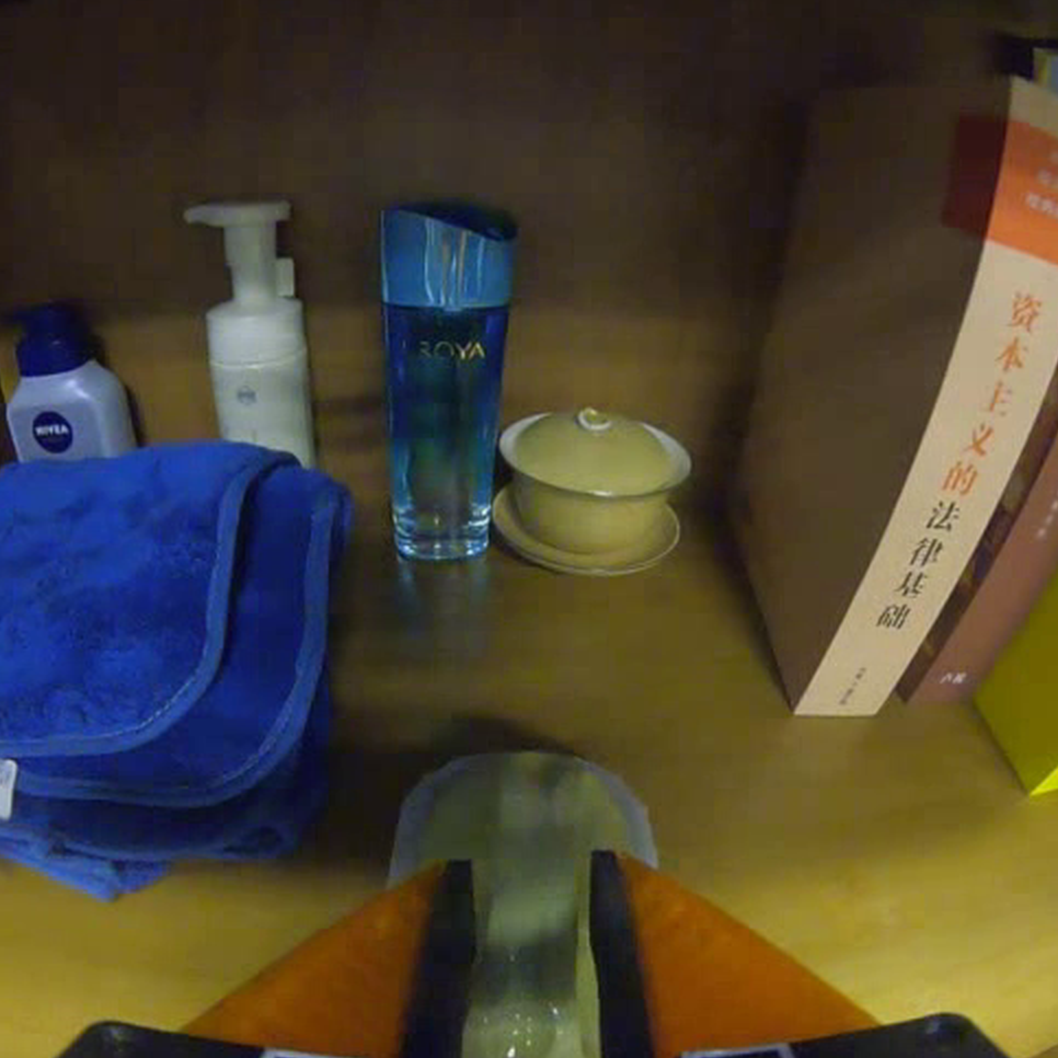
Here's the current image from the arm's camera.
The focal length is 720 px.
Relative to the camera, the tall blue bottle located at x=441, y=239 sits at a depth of 0.228 m.
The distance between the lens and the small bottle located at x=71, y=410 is 0.279 m.
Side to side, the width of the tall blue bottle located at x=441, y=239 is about 0.046 m.
